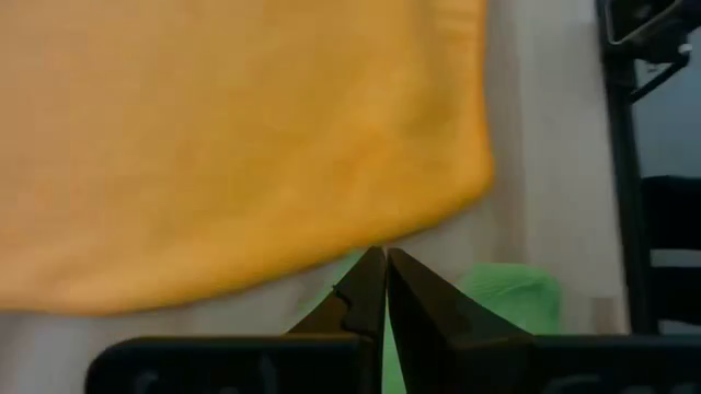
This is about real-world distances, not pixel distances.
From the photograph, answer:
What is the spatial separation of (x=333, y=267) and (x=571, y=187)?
152mm

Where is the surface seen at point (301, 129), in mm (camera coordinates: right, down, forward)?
(-27, -38, 188)

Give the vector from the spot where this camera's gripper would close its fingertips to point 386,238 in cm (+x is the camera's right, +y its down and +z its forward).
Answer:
(0.7, 0.0, 7.2)

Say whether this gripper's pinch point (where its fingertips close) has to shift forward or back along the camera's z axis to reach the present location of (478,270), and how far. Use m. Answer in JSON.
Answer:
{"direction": "forward", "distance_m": 0.059}

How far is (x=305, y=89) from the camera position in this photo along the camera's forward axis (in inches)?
7.66

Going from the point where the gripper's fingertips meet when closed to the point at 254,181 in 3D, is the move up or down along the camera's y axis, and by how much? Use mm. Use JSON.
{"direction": "up", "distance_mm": 29}

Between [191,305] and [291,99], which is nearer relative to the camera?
[191,305]

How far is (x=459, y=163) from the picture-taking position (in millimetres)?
200

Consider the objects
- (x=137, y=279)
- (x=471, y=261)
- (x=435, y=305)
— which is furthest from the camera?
(x=471, y=261)

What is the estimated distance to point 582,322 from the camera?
192 millimetres

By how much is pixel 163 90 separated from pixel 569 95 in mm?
244

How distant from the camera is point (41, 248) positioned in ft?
0.504

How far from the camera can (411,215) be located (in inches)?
7.33

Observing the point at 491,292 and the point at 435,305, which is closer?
the point at 435,305

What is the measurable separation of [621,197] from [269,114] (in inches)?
8.51

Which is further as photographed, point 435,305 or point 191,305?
point 191,305

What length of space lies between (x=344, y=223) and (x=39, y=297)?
0.136m

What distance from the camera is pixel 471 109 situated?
0.211 m

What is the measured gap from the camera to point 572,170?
21.5 centimetres

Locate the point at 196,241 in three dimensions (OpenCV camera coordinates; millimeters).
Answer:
(-74, 19, 166)

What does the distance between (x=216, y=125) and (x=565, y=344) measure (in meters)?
0.180

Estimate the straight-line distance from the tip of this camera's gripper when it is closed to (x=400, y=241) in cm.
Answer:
7.6

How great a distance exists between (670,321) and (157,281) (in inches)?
10.81

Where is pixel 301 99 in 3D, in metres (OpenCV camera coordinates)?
(-0.028, -0.055, 0.193)

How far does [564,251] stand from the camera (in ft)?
0.658

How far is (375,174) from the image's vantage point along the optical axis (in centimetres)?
19.0

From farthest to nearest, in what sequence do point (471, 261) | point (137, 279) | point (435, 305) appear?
point (471, 261)
point (137, 279)
point (435, 305)
